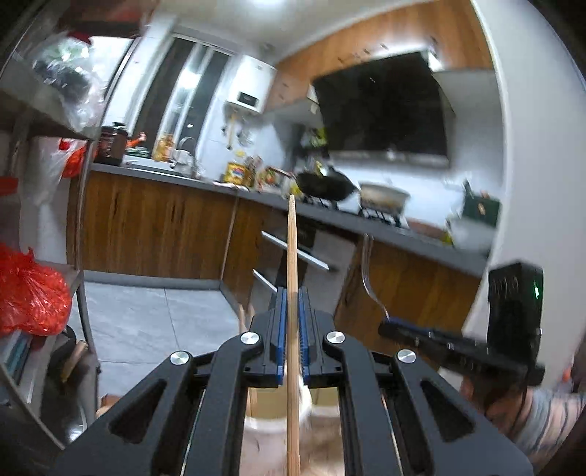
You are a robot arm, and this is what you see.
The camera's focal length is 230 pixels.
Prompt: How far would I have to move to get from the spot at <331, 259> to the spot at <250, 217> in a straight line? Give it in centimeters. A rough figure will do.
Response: Around 70 cm.

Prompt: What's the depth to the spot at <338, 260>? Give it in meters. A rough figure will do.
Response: It's about 0.77 m away.

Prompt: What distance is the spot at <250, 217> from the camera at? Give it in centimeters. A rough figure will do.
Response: The camera is 135 cm from the spot at <250, 217>.

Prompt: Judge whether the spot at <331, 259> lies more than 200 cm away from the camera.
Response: nope

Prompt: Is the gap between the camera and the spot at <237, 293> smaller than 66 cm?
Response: nope

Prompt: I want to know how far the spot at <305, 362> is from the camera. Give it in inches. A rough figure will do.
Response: It's roughly 3 in from the lens.

